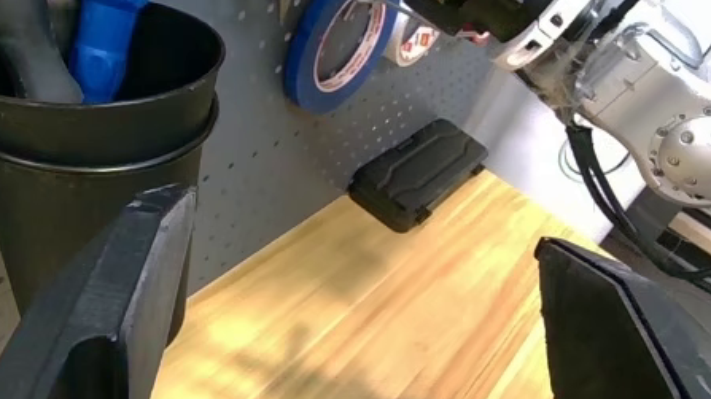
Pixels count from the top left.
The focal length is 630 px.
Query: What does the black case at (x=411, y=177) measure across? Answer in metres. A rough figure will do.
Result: approx. 0.08 m
